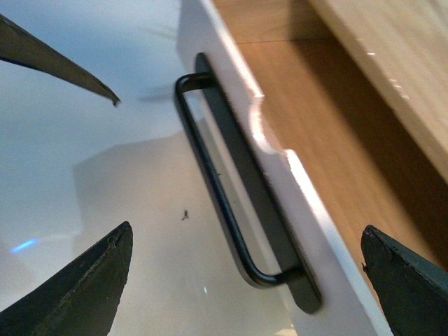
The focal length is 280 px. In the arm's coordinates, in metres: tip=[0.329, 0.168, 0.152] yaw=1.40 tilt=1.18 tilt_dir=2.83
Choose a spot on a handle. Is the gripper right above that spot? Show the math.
Handle: pixel (210, 182)
Going straight down, the gripper lands at: (153, 321)
Offset right in the picture ≈ 0.000 m
Offset up in the picture ≈ 0.054 m
Picture right, in the arm's axes = (cos(yaw), sin(yaw)) = (cos(1.40), sin(1.40)) = (0.170, 0.985)
Picture up, in the arm's axes = (-sin(yaw), cos(yaw)) = (-0.985, 0.170)
Move = offset right * picture right + offset up * picture up = 0.000 * (0.170, 0.985) + 0.054 * (-0.985, 0.170) = (-0.053, 0.009) m
Target = tip + move = (0.329, 0.168) + (-0.053, 0.009) = (0.276, 0.177) m
Length of the move = sqrt((-0.053)^2 + 0.009^2) = 0.054 m
Lined up (within 0.02 m)? 0.054 >= 0.02, so no
